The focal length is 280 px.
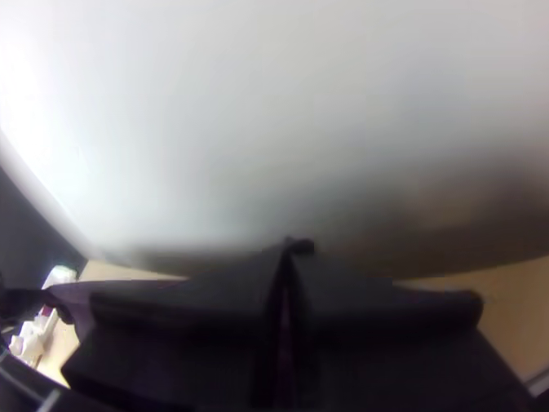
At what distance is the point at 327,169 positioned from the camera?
0.339 metres

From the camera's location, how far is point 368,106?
0.262 meters

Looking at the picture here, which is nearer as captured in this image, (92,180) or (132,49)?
(132,49)

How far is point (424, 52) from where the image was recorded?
202 millimetres

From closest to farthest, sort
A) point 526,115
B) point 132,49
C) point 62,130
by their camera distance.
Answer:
1. point 526,115
2. point 132,49
3. point 62,130

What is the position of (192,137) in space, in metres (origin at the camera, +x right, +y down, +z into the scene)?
(-0.111, -0.091, 0.361)

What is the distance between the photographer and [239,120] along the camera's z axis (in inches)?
12.62

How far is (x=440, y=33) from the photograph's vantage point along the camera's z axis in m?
0.183

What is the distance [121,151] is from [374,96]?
16.17 inches

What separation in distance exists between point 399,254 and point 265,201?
230 millimetres

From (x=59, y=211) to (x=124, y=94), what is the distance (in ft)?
2.480

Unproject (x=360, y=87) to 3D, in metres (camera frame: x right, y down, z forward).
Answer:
(0.084, -0.116, 0.250)

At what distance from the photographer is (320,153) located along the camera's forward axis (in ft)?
1.064

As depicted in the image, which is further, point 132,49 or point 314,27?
point 132,49

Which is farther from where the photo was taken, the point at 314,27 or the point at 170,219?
the point at 170,219

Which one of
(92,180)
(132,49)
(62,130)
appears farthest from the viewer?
(92,180)

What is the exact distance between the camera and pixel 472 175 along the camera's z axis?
0.279m

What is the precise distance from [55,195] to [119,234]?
0.977 ft

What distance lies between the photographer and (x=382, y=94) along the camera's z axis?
0.812ft

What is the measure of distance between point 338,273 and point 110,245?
0.938 m

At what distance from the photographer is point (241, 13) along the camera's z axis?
0.729 feet

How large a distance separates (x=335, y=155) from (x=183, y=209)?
305mm

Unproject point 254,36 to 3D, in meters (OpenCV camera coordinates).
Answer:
(-0.021, -0.165, 0.238)
